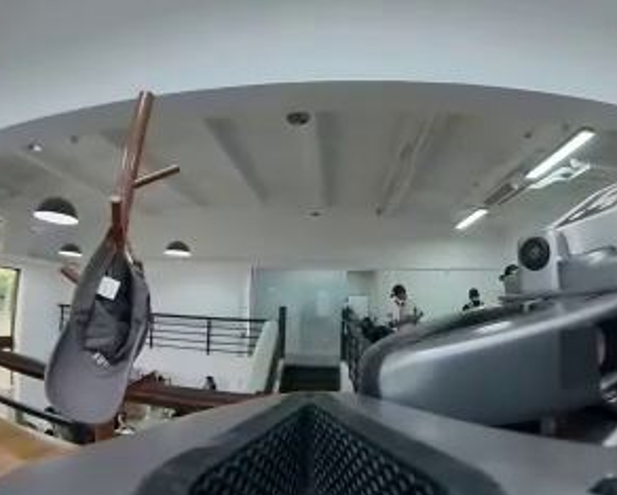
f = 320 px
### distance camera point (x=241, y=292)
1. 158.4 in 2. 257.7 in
2.

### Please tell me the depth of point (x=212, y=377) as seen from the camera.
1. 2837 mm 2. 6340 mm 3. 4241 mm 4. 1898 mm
2.

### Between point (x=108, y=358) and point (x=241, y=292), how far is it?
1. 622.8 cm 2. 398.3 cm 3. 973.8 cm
1.

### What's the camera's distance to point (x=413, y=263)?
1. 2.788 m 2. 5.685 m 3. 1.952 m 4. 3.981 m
2.

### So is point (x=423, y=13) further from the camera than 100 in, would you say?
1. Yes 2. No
2.

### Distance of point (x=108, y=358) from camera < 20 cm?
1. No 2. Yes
1.

